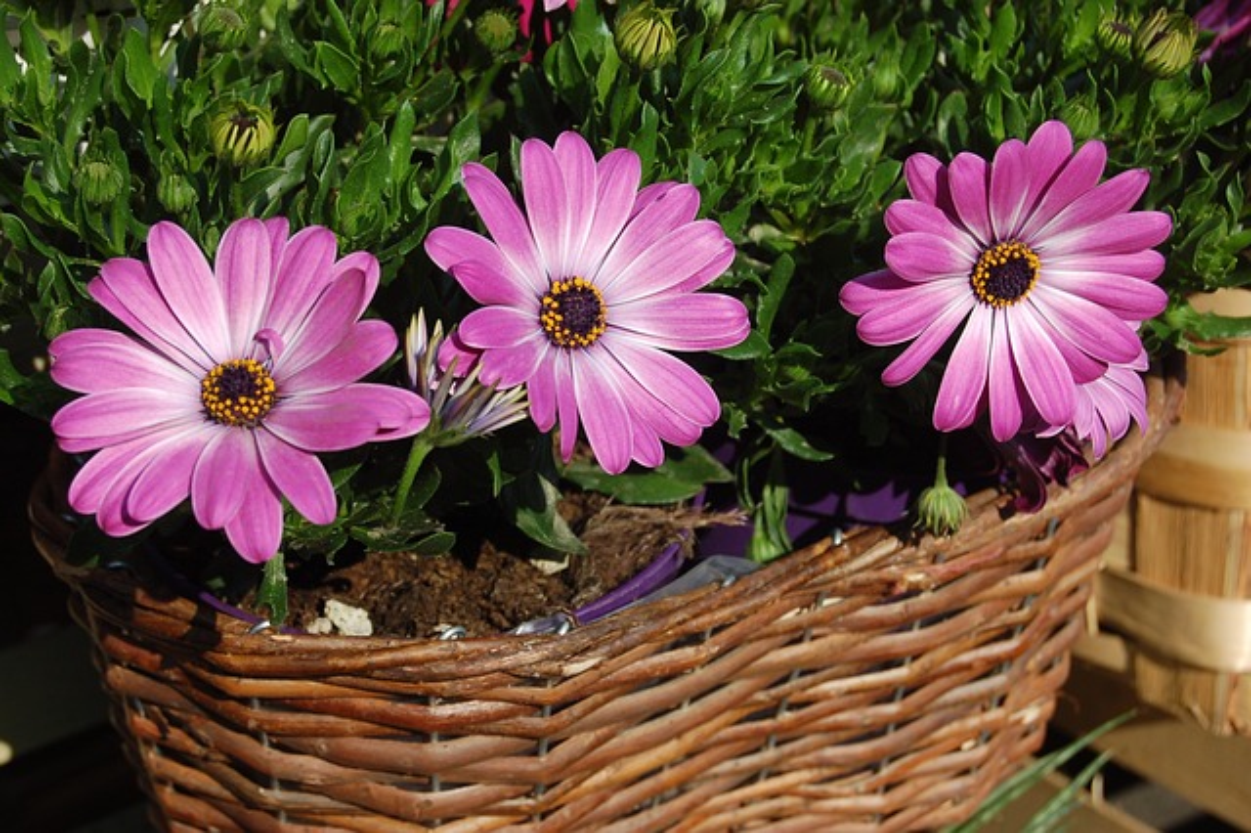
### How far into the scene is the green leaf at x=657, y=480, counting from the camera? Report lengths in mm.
approx. 517 mm

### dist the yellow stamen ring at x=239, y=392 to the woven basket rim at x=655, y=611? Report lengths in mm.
approx. 101 mm

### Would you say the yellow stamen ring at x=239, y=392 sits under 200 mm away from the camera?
no

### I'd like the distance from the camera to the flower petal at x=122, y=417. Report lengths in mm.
approx. 409 mm

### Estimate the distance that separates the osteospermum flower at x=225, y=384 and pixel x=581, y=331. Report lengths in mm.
approx. 69 mm

